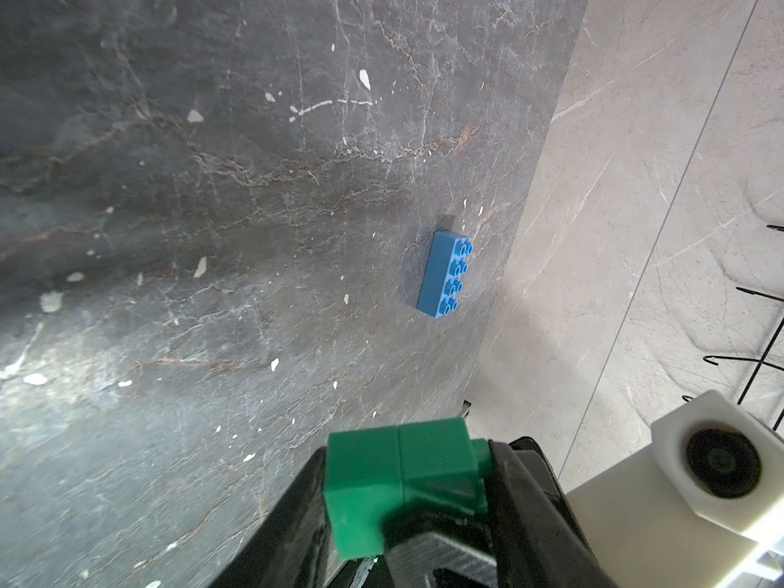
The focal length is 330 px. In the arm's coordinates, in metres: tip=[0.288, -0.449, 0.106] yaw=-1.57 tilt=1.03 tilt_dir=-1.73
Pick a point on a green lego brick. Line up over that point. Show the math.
Green lego brick: at (400, 478)
Where the gripper would land: (228, 348)
Gap right in the picture: about -0.012 m (measured parallel to the ground, though from here the point appears right of the landing spot)
Gap up in the picture: about 0.020 m (measured parallel to the ground, though from here the point appears below the landing spot)
Picture right, in the arm's axes = (cos(yaw), sin(yaw)) = (cos(-1.57), sin(-1.57)) = (0.001, -1.000)
Picture up, in the arm's axes = (-sin(yaw), cos(yaw)) = (1.000, 0.001)
Move = gap right * picture right + gap up * picture up = -0.012 * (0.001, -1.000) + 0.020 * (1.000, 0.001) = (0.020, 0.012) m
Goal = tip + move = (0.288, -0.449) + (0.020, 0.012) = (0.308, -0.437) m
Distance to move = sqrt(0.020^2 + 0.012^2) = 0.023 m
Lined up already (within 0.02 m)? 0.023 >= 0.02, so no
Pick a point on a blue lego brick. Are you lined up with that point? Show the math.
Blue lego brick: at (441, 275)
Where the gripper would land: (228, 348)
Gap right in the picture: about 0.151 m
Gap up in the picture: about -0.046 m (measured parallel to the ground, though from here the point appears above the landing spot)
Picture right, in the arm's axes = (cos(yaw), sin(yaw)) = (cos(-1.57), sin(-1.57)) = (0.001, -1.000)
Picture up, in the arm's axes = (-sin(yaw), cos(yaw)) = (1.000, 0.001)
Move = gap right * picture right + gap up * picture up = 0.151 * (0.001, -1.000) + (-0.046) * (1.000, 0.001) = (-0.046, -0.151) m
Goal = tip + move = (0.288, -0.449) + (-0.046, -0.151) = (0.242, -0.600) m
Distance to move = sqrt((-0.046)^2 + (-0.151)^2) = 0.158 m
Lined up (within 0.02 m)? 0.158 >= 0.02, so no
